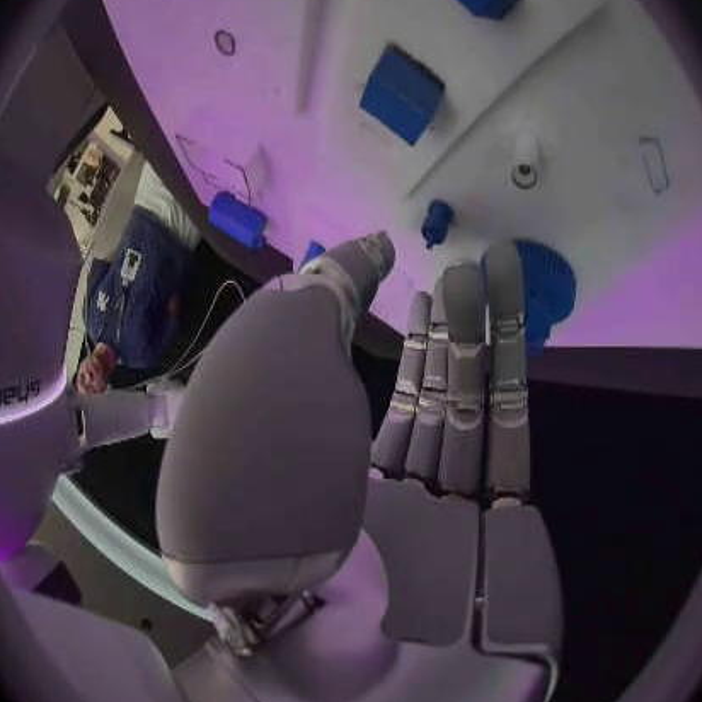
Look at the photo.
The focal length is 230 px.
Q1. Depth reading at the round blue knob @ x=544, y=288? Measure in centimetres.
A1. The camera is 9 centimetres from the round blue knob @ x=544, y=288.

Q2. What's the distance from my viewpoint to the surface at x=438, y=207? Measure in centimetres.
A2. Approximately 10 centimetres.

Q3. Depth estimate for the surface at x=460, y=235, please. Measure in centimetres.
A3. It's about 12 centimetres away.

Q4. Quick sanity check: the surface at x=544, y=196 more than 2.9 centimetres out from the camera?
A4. yes

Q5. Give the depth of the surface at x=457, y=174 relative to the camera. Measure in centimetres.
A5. It's roughly 9 centimetres from the lens.

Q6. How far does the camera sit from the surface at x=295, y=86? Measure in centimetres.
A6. Looks like 8 centimetres.

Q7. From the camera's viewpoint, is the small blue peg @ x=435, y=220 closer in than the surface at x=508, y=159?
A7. no

